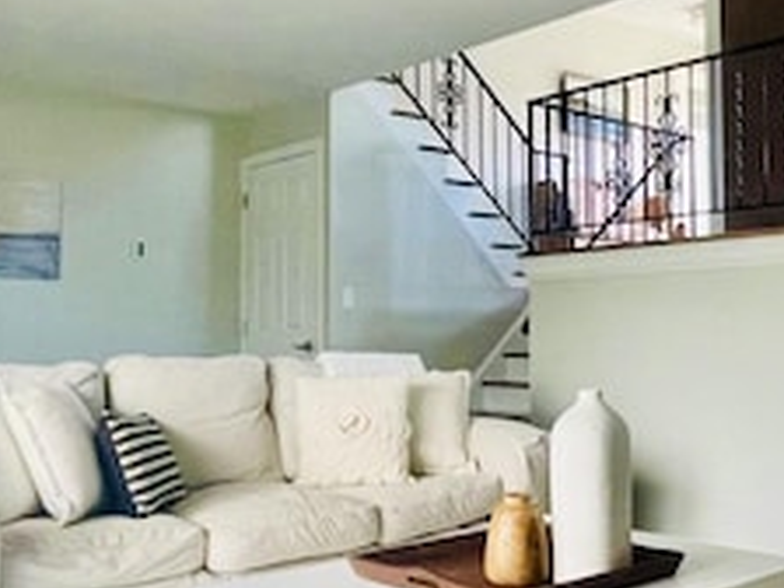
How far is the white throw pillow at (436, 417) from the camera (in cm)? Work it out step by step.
Edges: (440, 370), (440, 475)
Actual size ≈ 37.7 cm
Apparent size = 475 − 370 = 105 px
Focal length ≈ 960 px
Depth = focal length × actual size ÷ apparent size = 960 × 37.7 ÷ 105 = 344.7 cm
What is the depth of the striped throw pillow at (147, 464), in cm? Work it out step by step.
Edges: (141, 414), (141, 518)
Actual size ≈ 28.7 cm
Apparent size = 518 − 414 = 104 px
Depth = focal length × actual size ÷ apparent size = 960 × 28.7 ÷ 104 = 264.9 cm
